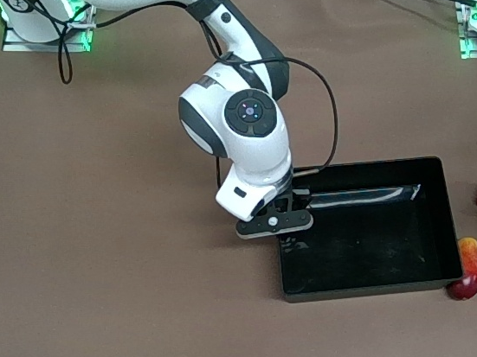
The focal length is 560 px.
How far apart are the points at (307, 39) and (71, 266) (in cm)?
70.6
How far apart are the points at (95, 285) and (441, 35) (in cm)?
92.3
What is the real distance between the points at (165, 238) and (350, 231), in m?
0.36
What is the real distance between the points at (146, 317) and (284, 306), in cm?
26.0
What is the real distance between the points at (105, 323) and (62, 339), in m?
0.08
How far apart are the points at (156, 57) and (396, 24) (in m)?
0.54
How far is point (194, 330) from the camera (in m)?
1.05
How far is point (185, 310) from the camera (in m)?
1.07
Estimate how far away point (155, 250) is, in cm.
111.0
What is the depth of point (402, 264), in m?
1.09
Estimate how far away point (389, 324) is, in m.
1.06
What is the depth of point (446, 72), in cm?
123.5
